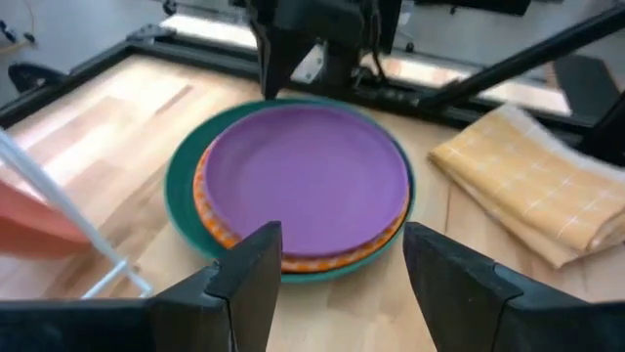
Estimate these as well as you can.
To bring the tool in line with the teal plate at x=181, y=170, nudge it left.
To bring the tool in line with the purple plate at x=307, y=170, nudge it left.
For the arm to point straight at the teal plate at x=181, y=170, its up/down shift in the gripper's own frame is 4.6 cm down.
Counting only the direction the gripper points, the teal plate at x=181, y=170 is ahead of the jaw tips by 20.6 cm.
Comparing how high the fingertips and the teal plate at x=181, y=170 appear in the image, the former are lower.
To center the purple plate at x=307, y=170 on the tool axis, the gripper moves 2.0 cm left and 5.0 cm down.
